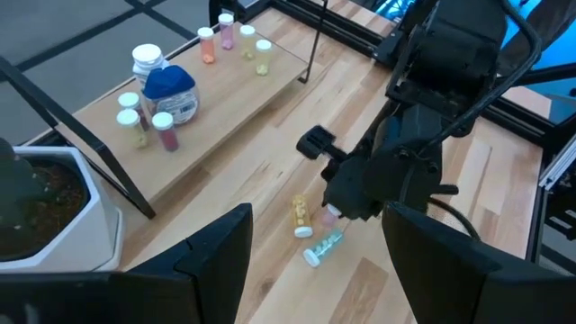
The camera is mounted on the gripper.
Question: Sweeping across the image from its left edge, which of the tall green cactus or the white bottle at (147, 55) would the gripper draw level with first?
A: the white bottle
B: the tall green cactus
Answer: B

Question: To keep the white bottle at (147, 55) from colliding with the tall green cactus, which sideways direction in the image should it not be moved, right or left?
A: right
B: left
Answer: B

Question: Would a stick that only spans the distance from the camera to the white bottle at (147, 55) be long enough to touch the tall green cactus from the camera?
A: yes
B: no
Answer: A

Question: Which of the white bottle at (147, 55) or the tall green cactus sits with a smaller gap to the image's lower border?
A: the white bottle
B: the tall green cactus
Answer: B

